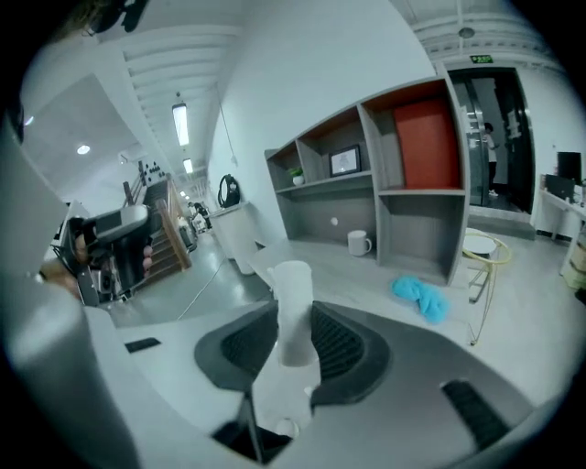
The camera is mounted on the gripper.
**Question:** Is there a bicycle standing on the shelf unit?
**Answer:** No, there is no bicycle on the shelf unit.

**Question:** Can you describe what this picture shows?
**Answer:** A fisheye view of an indoor workspace with a desk and grey shelf unit holding a few items, a bright blue cloth on the desk, and an open doorway in the background.

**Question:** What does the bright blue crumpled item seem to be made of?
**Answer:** Soft fabric

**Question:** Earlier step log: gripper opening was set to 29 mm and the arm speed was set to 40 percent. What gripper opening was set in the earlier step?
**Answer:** 29 mm

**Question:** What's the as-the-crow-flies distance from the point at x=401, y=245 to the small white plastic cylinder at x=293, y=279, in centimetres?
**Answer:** Roughly 58.4 centimetres.

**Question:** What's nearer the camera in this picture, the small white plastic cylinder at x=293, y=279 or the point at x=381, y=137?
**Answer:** The small white plastic cylinder at x=293, y=279 is nearer.

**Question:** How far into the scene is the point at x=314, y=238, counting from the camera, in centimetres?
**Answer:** Close to 89.8 centimetres.

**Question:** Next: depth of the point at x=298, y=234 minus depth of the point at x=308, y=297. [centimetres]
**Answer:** by 90.2 centimetres

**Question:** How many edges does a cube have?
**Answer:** 12 edges

